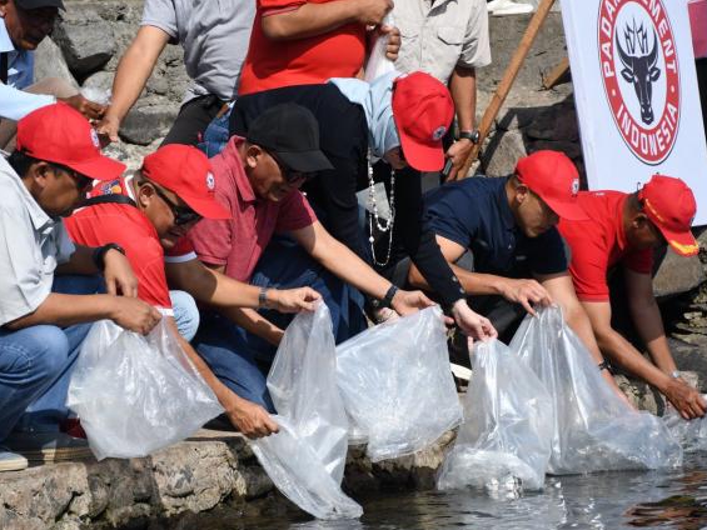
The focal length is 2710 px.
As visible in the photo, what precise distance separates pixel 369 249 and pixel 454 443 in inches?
40.5

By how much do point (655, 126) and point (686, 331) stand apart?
3.82 feet

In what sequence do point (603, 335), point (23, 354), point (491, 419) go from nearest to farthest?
point (23, 354)
point (491, 419)
point (603, 335)

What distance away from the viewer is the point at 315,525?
8.17m

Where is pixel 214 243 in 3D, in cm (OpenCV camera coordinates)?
(-47, -7, 909)

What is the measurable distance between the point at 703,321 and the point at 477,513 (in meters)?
5.47

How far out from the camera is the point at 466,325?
9611mm

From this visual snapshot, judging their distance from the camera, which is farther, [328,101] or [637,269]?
[637,269]

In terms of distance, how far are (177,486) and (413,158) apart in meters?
1.66

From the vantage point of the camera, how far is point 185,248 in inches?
346

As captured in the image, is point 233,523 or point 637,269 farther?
point 637,269

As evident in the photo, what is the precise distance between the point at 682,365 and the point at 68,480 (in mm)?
5525

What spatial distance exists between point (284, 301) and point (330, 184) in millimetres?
999

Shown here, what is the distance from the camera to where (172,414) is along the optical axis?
7.56 meters

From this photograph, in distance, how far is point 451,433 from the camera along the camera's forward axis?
385 inches

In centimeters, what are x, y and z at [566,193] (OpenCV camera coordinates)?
(82, -28, 1043)

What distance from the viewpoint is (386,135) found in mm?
9334

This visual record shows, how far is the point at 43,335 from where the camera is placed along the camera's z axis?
7334 millimetres

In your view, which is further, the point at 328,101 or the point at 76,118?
the point at 328,101

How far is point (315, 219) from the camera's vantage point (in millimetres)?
9625

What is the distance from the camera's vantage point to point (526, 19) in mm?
15501

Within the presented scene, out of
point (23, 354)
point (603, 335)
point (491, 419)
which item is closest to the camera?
point (23, 354)

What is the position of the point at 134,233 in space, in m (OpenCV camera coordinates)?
(-0.66, -0.10, 8.20)
